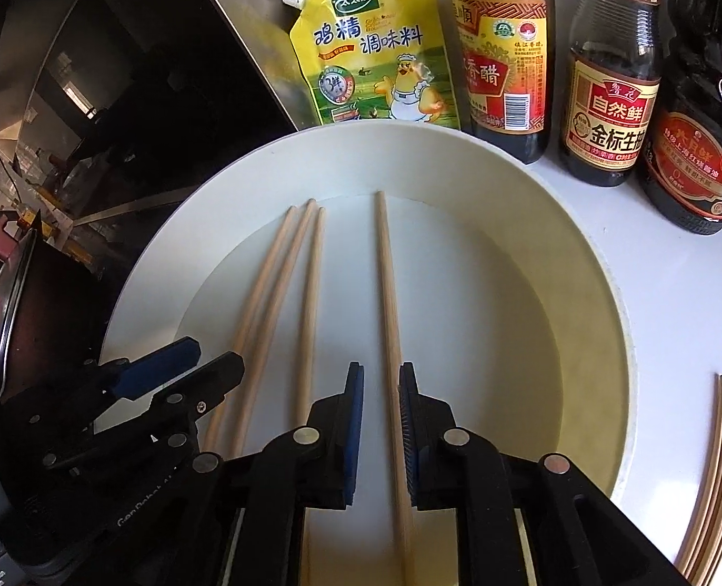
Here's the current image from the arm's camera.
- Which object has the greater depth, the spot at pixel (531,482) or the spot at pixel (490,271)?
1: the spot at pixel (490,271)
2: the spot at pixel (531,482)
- 1: the spot at pixel (490,271)
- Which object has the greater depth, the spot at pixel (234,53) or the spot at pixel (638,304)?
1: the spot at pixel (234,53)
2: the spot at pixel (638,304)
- 1: the spot at pixel (234,53)
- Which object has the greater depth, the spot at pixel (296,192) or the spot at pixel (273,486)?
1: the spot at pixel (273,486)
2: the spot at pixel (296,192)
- 2: the spot at pixel (296,192)
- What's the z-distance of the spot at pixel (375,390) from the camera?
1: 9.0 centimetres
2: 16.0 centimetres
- 2: 16.0 centimetres
